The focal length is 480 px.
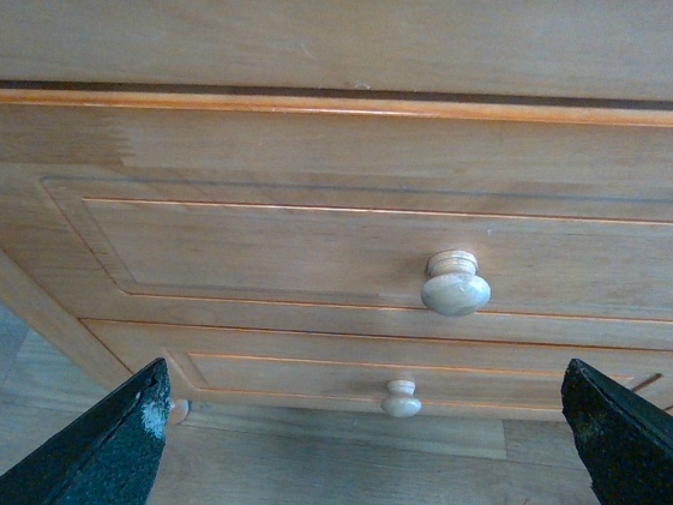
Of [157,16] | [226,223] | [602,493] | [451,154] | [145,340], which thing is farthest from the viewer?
[145,340]

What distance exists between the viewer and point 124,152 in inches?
5.69

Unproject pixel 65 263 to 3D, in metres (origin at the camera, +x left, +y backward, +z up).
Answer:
(0.117, -0.201, -0.005)

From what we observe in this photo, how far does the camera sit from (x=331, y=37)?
0.369 ft

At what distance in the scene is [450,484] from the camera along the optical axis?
445 millimetres

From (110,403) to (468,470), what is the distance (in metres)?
0.445

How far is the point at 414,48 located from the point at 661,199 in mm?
94

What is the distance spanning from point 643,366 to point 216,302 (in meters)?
0.230

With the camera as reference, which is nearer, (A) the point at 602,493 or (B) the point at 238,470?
(A) the point at 602,493

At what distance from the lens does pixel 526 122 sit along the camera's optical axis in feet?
0.424

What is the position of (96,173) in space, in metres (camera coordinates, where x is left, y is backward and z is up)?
(0.078, -0.153, 0.026)

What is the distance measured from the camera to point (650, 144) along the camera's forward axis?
132mm

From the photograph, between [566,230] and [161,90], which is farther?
[566,230]

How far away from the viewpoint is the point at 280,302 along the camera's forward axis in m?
0.219

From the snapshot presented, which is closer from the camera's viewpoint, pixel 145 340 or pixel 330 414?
pixel 145 340

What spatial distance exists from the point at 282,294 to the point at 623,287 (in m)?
0.140

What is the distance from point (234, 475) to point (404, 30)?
0.442 metres

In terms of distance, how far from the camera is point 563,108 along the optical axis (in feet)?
0.411

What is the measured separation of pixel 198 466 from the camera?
1.479 feet

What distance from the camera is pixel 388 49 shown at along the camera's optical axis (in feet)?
0.375

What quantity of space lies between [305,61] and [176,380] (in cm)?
27.8

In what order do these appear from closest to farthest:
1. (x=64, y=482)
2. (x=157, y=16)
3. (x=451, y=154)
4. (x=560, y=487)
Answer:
(x=64, y=482) < (x=157, y=16) < (x=451, y=154) < (x=560, y=487)

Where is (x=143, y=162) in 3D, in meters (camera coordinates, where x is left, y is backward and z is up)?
(0.061, -0.148, 0.028)
